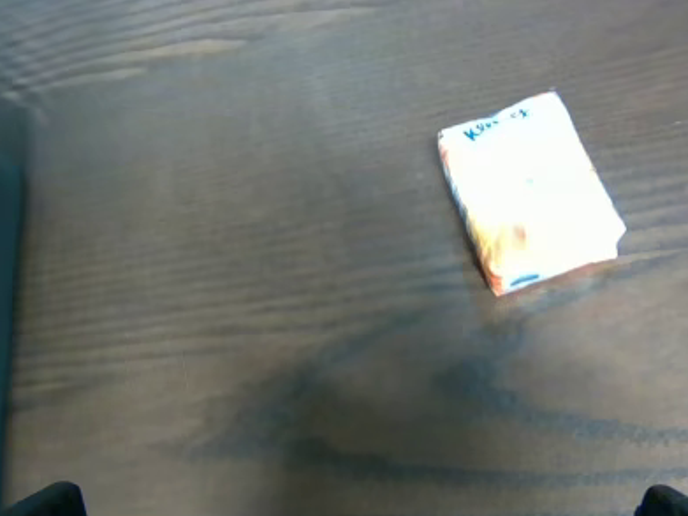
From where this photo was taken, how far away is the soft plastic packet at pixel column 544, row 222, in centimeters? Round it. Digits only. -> 22
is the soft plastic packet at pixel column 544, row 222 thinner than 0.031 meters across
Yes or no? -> no
